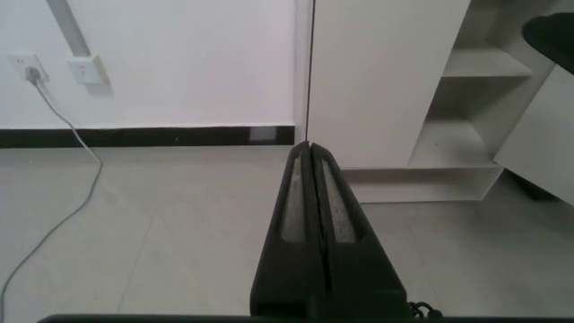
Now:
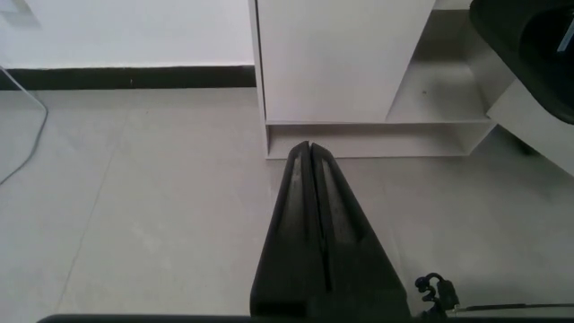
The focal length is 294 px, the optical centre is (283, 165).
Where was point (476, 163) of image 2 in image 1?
[490, 207]
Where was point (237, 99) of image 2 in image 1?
[270, 154]
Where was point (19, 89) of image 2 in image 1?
[82, 146]
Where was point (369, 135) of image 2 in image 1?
[390, 183]
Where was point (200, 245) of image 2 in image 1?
[245, 281]
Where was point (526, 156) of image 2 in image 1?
[534, 203]
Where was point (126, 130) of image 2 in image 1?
[173, 180]
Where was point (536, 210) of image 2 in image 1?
[554, 248]
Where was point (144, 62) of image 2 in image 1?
[192, 122]
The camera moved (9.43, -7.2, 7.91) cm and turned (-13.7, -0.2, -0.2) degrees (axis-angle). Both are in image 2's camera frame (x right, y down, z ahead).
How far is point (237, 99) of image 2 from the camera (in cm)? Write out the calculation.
Match in image 1: (270, 154)
Lens distortion: small
With the camera's turn undone = (270, 154) rotated by (13.7, 0.2, 0.2) degrees = (271, 82)
Disparity in x = 271 - 237 = 34 px
Pixels from centre = 271 - 283 = -12 px
Depth = (focal length · move right - pixels from centre · move ahead) / disparity = (294 · 9.43 - (-12) · 7.91) / 34 = (2772.42 - (-94.92)) / 34 = 2867.34 / 34 = 84.3 cm
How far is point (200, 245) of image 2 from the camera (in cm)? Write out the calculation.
Match in image 1: (245, 281)
Lens distortion: small
With the camera's turn undone = (245, 281) rotated by (13.7, 0.2, 0.2) degrees = (248, 205)
Disparity in x = 248 - 200 = 48 px
Pixels from centre = 248 - 283 = -35 px
Depth = (focal length · move right - pixels from centre · move ahead) / disparity = (294 · 9.43 - (-35) · 7.91) / 48 = (2772.42 - (-276.85)) / 48 = 3049.27 / 48 = 63.5 cm
